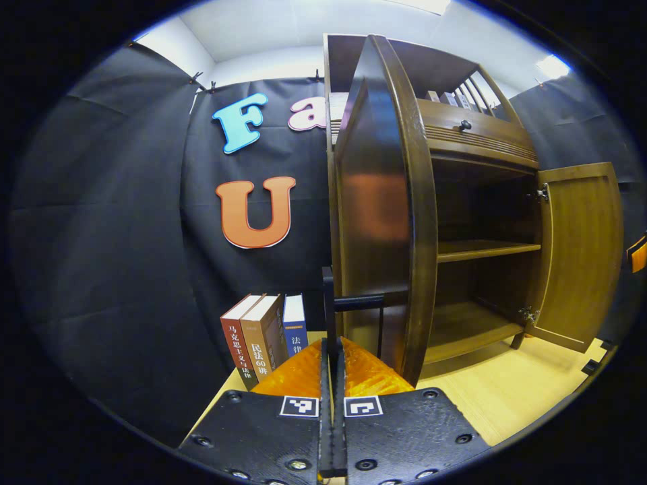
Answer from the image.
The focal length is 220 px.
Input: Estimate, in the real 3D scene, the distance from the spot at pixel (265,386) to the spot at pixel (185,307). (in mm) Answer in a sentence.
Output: They're about 784 millimetres apart.
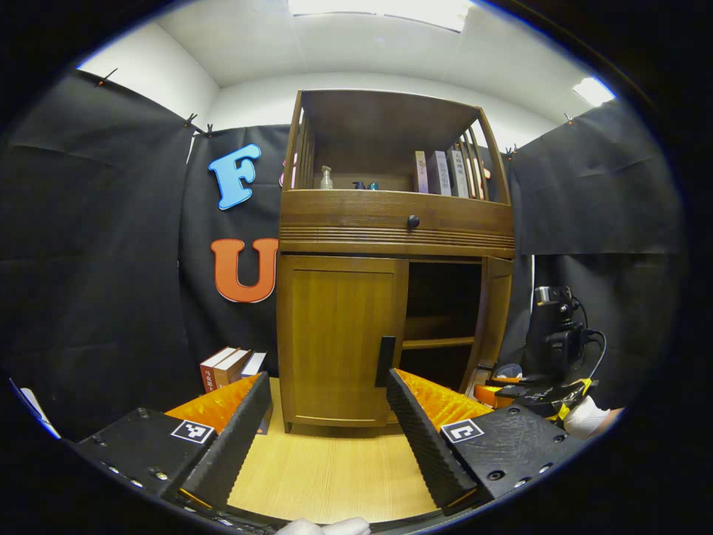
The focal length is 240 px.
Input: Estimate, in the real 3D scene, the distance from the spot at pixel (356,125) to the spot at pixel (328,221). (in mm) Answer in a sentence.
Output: They're about 483 millimetres apart.
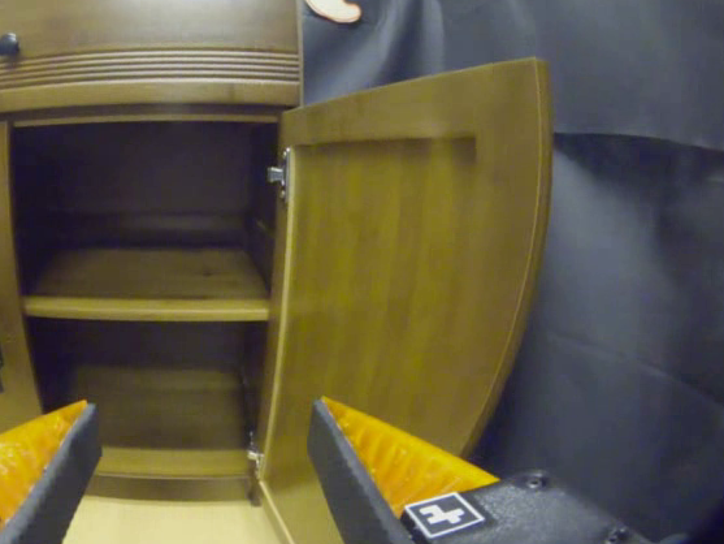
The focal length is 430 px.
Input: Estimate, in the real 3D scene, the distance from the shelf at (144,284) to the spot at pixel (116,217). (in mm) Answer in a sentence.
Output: They're about 249 millimetres apart.
